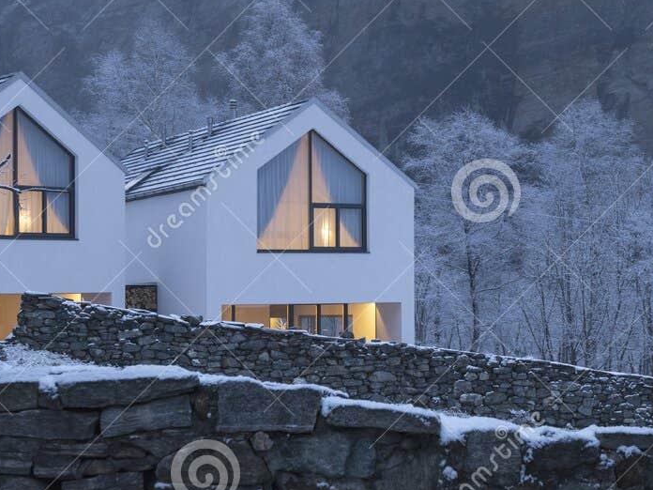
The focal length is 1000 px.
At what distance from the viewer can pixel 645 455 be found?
5.68 m

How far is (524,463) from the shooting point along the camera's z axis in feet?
18.3

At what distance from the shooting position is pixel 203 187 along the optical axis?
67.9ft

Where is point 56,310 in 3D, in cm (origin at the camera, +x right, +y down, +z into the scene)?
(-461, 113, 1721)

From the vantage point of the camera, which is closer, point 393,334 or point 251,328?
point 251,328

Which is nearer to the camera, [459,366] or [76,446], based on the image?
[76,446]

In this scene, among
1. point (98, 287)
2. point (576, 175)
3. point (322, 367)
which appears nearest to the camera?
point (322, 367)

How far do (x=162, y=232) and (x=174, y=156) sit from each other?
109 inches

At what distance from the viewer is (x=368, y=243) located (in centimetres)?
2268

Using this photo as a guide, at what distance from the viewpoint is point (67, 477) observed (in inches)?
201

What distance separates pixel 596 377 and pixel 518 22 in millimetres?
37445

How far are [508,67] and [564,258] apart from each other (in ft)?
58.3

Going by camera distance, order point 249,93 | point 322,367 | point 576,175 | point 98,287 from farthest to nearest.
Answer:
point 249,93
point 576,175
point 98,287
point 322,367

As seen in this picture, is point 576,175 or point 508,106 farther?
point 508,106

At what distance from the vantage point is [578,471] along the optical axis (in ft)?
18.4

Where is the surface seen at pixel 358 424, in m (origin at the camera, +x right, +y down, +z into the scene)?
(0.18, 0.99, 5.48)

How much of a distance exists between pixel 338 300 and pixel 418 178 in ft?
65.0

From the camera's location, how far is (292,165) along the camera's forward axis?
872 inches

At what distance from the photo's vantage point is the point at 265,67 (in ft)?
141

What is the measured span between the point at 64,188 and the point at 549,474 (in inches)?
656

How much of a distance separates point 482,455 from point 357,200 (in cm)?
1736

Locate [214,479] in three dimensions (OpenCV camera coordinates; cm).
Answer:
(-60, 126, 530)

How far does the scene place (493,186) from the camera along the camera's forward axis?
36.1 meters
